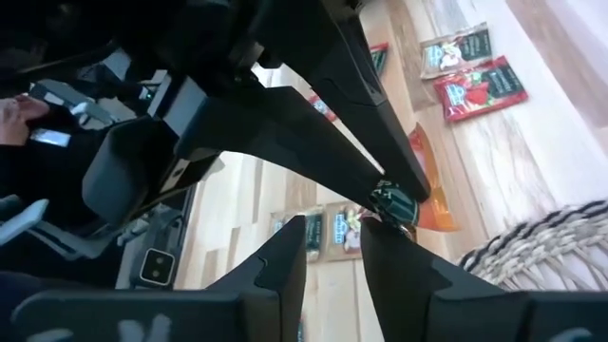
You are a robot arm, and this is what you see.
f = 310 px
For the tool tip to get to the red sachet @ (480,90), move it 174 mm to the right, 23 mm up and 240 mm forward.
